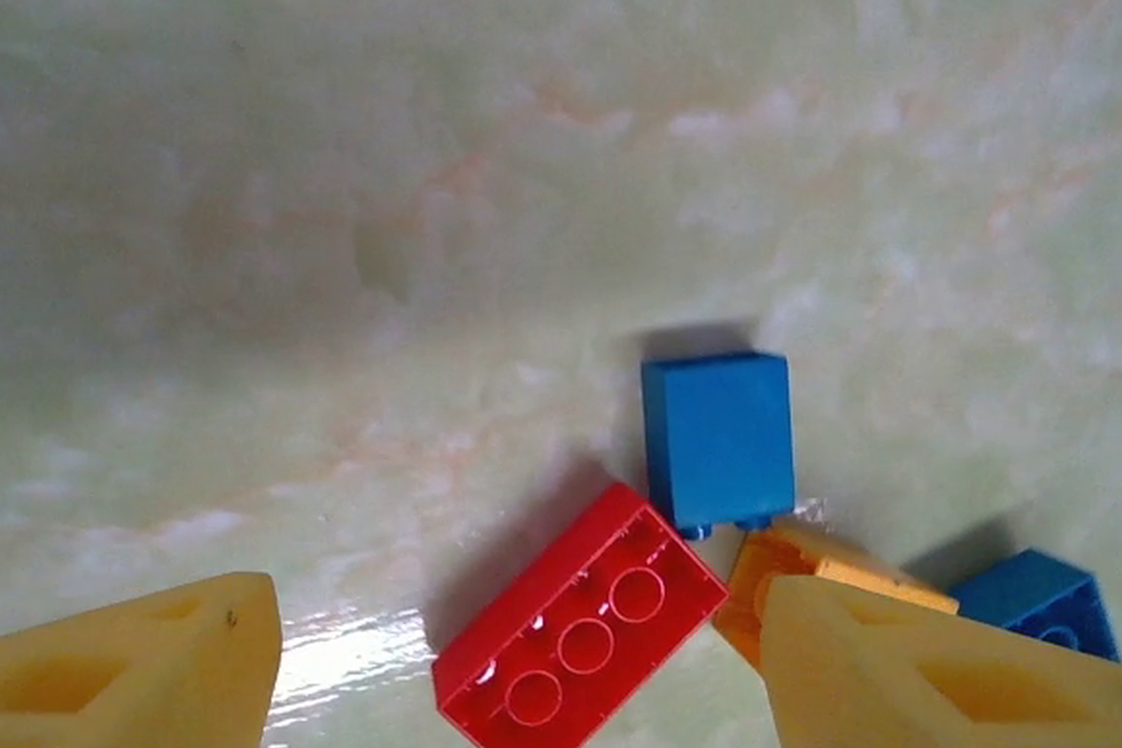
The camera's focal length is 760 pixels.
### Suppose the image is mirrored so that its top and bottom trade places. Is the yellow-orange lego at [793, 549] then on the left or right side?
Right

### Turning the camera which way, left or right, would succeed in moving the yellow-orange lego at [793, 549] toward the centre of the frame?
Right

